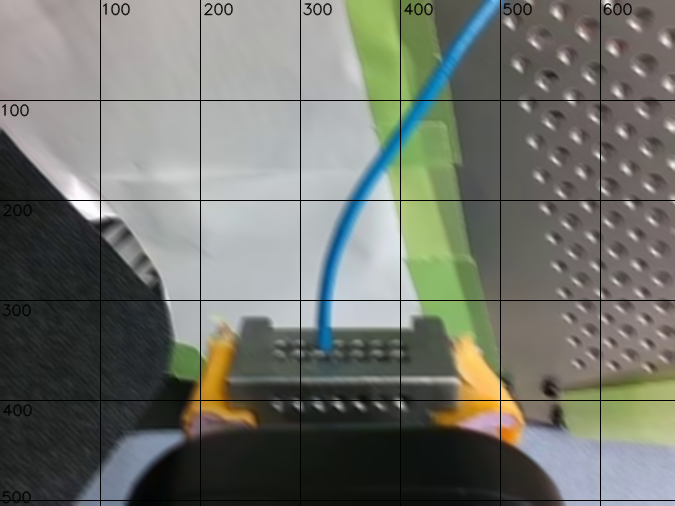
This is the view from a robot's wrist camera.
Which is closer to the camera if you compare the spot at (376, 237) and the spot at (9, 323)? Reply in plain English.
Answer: The spot at (376, 237), by the look of it.
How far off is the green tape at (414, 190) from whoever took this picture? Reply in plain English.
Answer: Around 363 mm.
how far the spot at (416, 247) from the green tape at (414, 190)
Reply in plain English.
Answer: The distance is about 42 mm.
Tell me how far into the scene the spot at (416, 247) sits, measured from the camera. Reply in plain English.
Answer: The depth is 389 mm.
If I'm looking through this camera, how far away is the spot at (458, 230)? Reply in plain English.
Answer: The camera is 369 mm from the spot at (458, 230).
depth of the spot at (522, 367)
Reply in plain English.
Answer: I'd estimate 424 mm.
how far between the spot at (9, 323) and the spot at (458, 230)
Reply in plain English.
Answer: approx 347 mm
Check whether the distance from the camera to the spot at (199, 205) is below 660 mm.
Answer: yep
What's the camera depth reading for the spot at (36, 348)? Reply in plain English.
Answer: Roughly 493 mm.
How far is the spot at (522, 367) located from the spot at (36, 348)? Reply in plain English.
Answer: They're about 364 mm apart.
